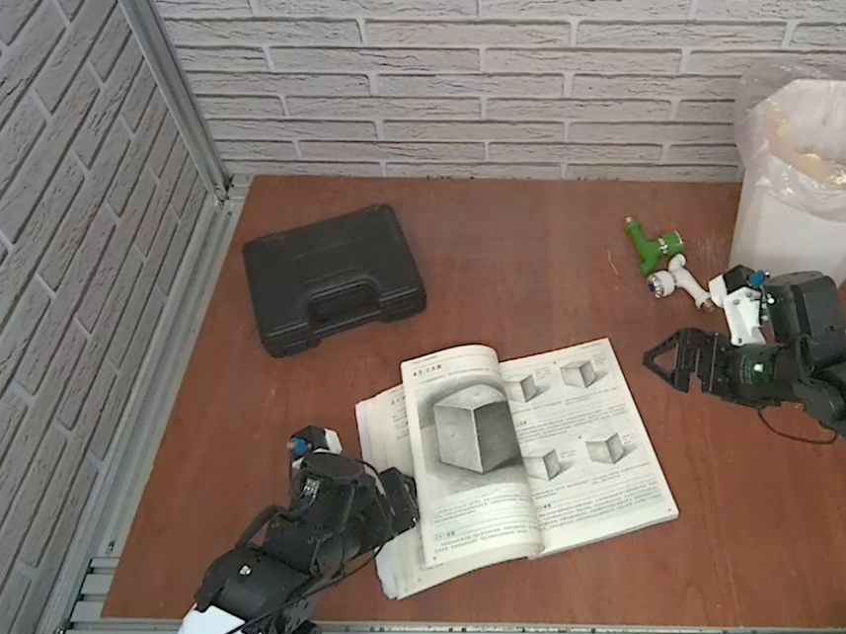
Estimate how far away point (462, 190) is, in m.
1.22
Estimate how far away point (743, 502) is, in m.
0.89
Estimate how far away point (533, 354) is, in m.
1.01
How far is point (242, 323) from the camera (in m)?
1.05
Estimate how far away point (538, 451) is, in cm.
91.3
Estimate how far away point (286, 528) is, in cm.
64.6
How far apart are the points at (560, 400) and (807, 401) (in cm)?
39.2
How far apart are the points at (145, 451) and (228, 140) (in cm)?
51.9
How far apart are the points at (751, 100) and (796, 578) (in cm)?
58.6
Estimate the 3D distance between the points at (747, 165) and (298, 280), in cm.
63.8
